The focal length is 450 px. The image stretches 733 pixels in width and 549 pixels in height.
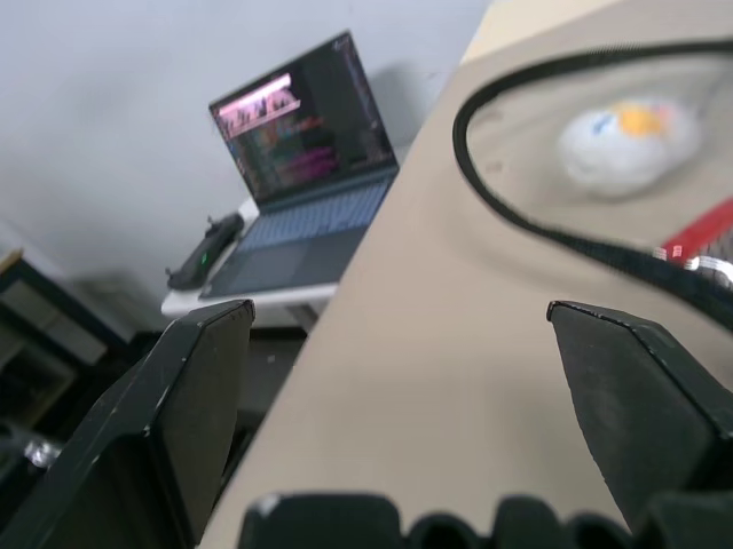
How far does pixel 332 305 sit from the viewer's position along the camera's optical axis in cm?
29.1

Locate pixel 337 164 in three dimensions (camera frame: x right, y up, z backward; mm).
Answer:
(-57, 225, -898)

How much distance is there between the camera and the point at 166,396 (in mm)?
63

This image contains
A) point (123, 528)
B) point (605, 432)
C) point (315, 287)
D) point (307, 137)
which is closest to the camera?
point (123, 528)

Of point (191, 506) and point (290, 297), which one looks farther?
point (290, 297)

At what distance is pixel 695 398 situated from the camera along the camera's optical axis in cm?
6.3

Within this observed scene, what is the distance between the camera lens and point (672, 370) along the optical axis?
68 millimetres

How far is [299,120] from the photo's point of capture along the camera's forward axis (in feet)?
2.879

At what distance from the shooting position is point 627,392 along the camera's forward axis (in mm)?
75

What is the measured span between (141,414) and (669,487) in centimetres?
7.6

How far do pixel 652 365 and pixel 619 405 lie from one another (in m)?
0.011

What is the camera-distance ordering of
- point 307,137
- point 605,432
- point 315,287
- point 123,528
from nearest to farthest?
point 123,528
point 605,432
point 315,287
point 307,137

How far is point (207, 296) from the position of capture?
2.927 feet

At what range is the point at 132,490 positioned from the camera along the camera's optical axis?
60 millimetres

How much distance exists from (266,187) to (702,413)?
3.315 ft

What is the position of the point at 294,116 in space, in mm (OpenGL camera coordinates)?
(-138, 313, -875)

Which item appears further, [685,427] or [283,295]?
[283,295]

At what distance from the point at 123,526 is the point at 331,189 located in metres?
0.897

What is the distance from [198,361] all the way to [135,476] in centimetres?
1.8

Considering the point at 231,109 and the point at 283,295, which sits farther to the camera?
the point at 231,109

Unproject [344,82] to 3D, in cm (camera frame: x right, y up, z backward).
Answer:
(-3.9, 34.7, -80.3)

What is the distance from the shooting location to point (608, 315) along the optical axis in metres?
0.084

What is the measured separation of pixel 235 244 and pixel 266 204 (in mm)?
122
